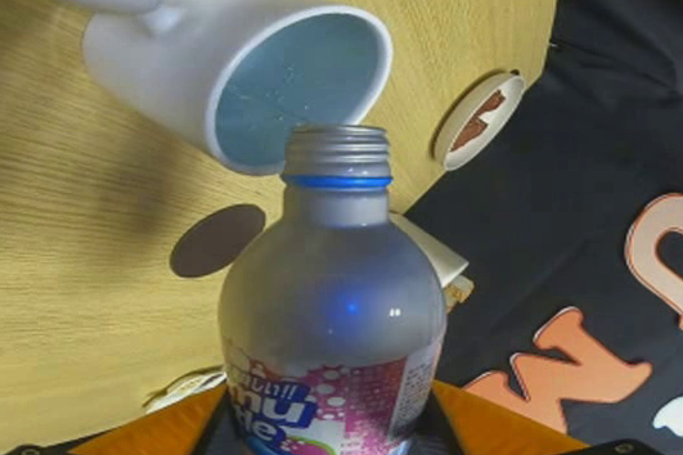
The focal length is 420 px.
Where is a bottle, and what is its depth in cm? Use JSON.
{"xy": [331, 297], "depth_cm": 9.7}
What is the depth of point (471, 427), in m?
0.102
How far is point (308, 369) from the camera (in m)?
0.097
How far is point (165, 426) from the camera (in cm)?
10.6
